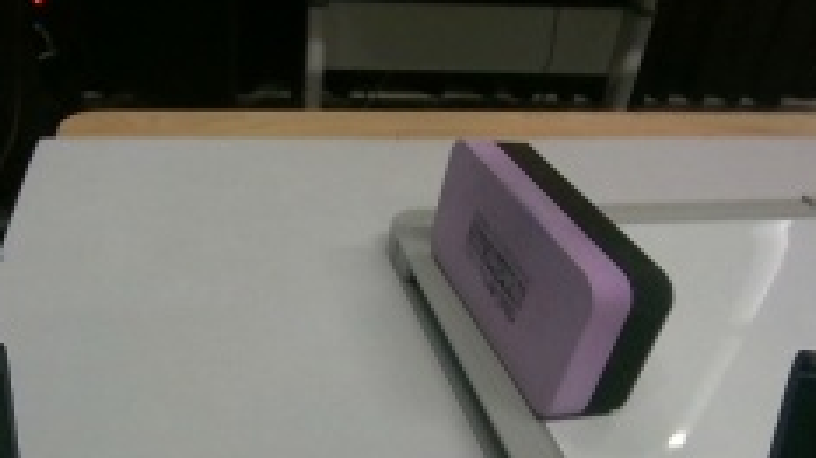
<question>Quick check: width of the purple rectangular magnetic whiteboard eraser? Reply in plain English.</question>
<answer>Best guess: 5.5 centimetres.</answer>
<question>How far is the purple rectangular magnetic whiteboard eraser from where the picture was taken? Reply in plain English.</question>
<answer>About 22.7 centimetres from the camera.</answer>
